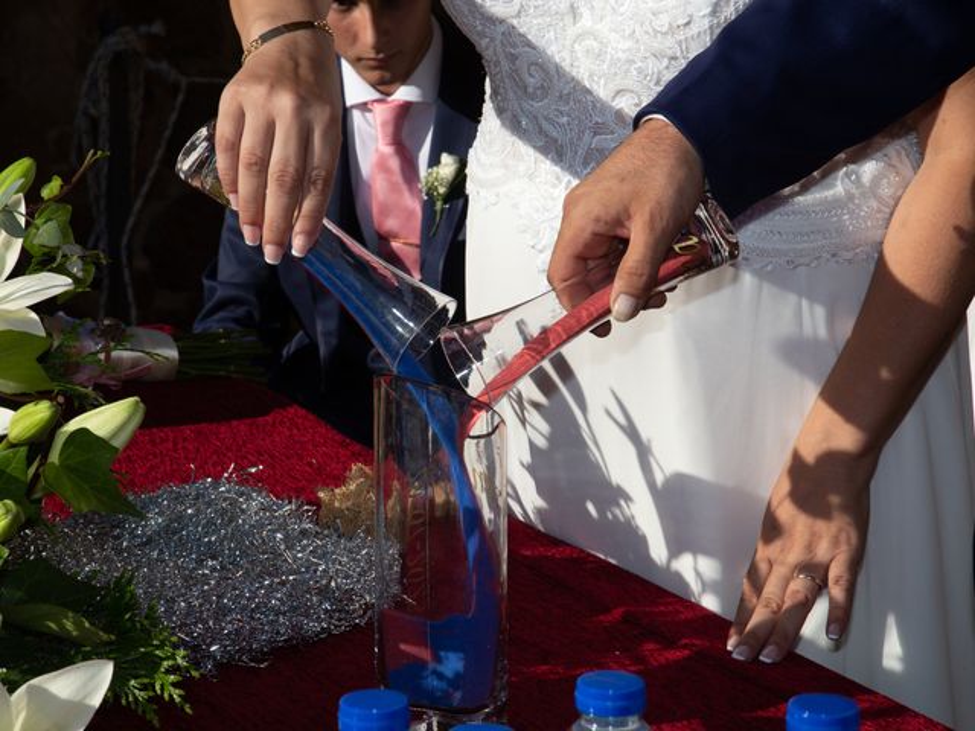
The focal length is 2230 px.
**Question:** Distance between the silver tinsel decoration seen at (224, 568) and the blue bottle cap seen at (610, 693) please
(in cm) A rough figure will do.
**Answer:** 36

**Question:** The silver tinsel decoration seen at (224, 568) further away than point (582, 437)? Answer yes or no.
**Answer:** no

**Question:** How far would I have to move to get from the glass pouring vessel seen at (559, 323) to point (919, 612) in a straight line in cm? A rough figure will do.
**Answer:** 48

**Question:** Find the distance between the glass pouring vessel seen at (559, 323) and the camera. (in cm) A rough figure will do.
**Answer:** 130

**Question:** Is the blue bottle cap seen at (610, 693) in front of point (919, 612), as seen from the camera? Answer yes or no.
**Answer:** yes

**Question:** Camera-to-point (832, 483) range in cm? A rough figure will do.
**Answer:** 155

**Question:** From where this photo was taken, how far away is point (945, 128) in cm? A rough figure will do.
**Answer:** 149

